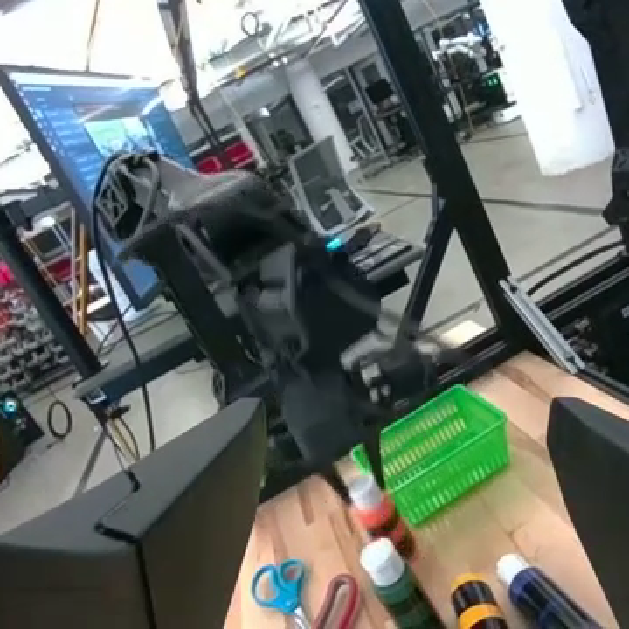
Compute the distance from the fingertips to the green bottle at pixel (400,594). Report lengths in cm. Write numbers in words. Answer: Thirty-six centimetres
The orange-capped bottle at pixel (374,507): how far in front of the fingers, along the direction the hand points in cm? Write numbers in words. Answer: Thirty centimetres
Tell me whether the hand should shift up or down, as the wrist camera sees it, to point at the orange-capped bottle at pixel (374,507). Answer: Down
